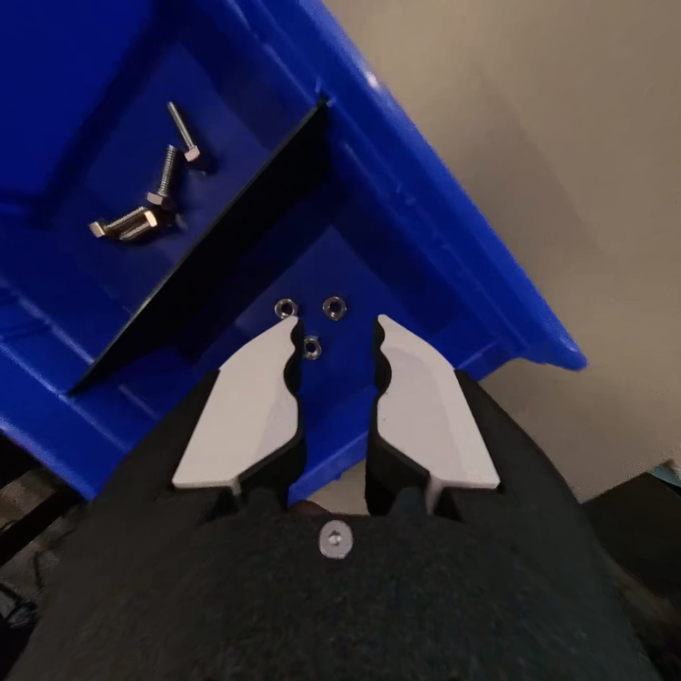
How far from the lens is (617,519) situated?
0.931ft

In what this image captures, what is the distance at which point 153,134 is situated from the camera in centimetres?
18.3

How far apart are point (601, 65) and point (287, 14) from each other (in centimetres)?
17.8

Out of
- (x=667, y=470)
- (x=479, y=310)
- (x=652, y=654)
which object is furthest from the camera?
(x=652, y=654)

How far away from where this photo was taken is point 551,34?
0.504 ft

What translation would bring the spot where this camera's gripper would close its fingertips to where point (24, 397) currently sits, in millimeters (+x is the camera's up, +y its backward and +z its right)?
(-39, -2, -160)

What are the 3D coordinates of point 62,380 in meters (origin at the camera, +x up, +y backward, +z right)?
(-0.023, -0.162, -0.158)

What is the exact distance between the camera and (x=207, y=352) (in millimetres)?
225

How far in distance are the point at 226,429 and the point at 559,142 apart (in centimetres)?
23.0

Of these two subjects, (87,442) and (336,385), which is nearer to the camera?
(87,442)

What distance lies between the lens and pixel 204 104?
0.18 meters

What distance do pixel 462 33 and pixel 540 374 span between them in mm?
215

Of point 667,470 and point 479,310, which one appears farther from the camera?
point 667,470

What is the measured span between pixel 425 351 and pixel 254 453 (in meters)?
0.07

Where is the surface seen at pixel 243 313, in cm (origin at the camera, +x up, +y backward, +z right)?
(2.0, -21.3, -7.3)

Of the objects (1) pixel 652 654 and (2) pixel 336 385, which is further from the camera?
(1) pixel 652 654

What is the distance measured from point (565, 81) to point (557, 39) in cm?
2.1

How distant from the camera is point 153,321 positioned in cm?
16.5

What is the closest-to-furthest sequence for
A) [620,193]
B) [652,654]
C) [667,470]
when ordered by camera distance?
[620,193] → [667,470] → [652,654]

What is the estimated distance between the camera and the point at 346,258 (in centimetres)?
19.5

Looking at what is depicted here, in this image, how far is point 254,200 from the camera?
0.442ft

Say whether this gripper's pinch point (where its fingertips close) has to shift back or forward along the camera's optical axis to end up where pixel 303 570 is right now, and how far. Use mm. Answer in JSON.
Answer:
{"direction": "back", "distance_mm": 98}

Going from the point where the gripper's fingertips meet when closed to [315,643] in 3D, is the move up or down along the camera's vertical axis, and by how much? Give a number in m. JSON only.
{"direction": "down", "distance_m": 0.050}

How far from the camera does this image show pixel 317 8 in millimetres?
80

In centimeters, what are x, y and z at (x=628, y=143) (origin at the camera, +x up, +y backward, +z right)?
(11.3, -16.4, 16.6)

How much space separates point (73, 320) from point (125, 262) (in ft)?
0.17

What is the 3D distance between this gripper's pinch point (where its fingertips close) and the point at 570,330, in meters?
0.17
